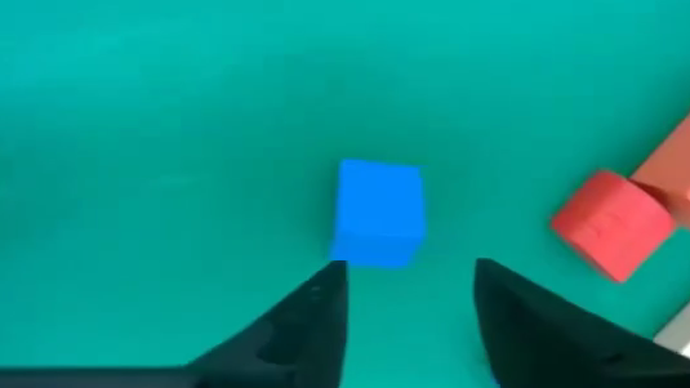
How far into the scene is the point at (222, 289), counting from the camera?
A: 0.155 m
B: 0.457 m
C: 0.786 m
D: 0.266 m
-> A
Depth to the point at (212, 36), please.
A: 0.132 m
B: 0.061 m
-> A
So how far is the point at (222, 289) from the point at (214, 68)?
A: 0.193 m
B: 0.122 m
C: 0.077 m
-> C
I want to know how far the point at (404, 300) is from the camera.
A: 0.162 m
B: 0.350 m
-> A
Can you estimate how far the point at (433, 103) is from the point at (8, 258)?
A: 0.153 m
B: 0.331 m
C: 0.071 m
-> A
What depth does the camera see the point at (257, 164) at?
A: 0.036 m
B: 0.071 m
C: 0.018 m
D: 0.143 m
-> D
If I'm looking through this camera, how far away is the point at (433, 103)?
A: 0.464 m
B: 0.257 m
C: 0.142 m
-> C
